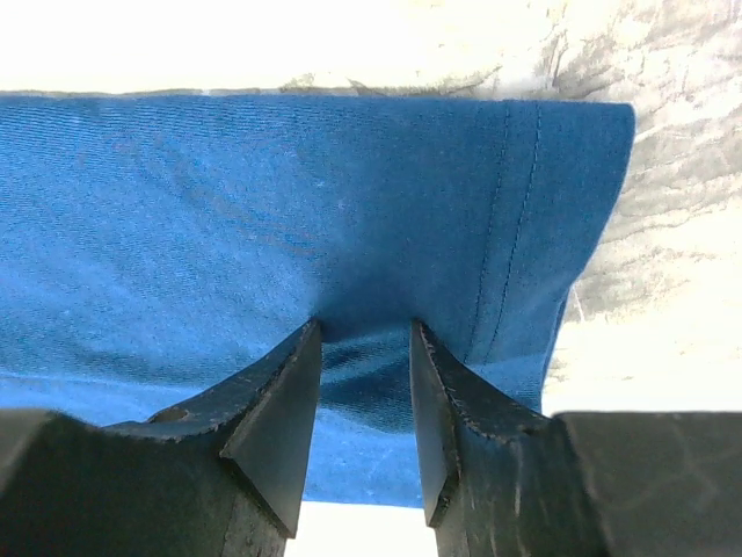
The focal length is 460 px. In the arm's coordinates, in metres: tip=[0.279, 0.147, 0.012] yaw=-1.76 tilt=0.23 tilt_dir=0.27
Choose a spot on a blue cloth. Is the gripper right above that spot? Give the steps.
Blue cloth: pixel (179, 229)
Where the gripper would land: (364, 332)
Gap right in the picture ≈ -0.050 m
Gap up in the picture ≈ 0.039 m
Picture right, in the arm's axes = (cos(yaw), sin(yaw)) = (cos(-1.76), sin(-1.76)) = (-0.188, -0.982)
Picture up, in the arm's axes = (-sin(yaw), cos(yaw)) = (0.982, -0.188)
Move = gap right × picture right + gap up × picture up = -0.050 × (-0.188, -0.982) + 0.039 × (0.982, -0.188) = (0.048, 0.042) m
New position = tip + move = (0.279, 0.147) + (0.048, 0.042) = (0.327, 0.189) m
Length of the move = √(0.048² + 0.042²) = 0.064 m
Lined up (within 0.02 m)? 0.064 ≥ 0.02, so no
